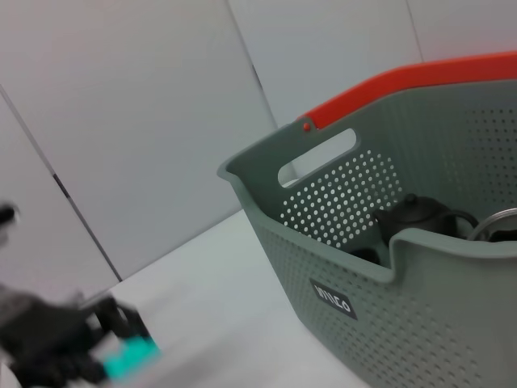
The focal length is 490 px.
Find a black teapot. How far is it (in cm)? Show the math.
Position in the image: (424, 213)
Edges: (378, 221), (464, 211)
Apparent span = sqrt((464 - 378)**2 + (221 - 211)**2) = 87 px
Real span ~ 9.5 cm
Distance from the camera = focal length * real span / apparent span = 490 * 9.5 / 87 = 53.5 cm
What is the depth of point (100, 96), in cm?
79.9
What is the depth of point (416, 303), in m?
0.28
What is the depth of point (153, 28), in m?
0.81
